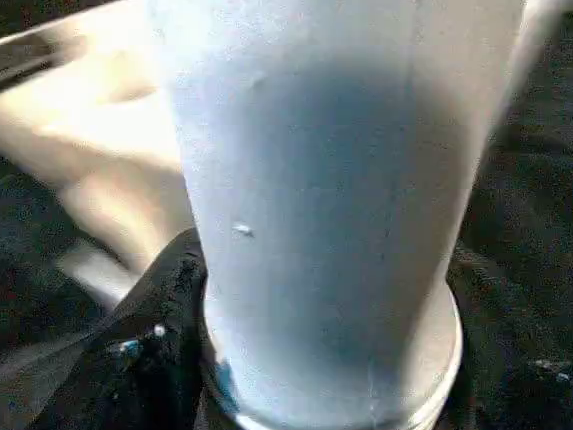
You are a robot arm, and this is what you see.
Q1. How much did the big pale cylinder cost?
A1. Can't tell from the photo.

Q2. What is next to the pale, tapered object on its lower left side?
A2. A black, shiny-looking shape is next to it on the lower left.

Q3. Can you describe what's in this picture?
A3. A blurry close-up shows a pale grey-blue, tapered cylindrical object with a rim at its lower end, surrounded by dark shapes, with a bright cream-coloured blur on the left.

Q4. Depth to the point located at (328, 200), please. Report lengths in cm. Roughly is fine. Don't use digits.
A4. five centimetres

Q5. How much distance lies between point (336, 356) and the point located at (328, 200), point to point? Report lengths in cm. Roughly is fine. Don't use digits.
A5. three centimetres

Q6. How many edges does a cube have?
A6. A cube has 12 edges.

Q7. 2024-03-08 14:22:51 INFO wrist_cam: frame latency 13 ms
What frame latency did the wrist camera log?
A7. The logged frame latency was 13 ms.

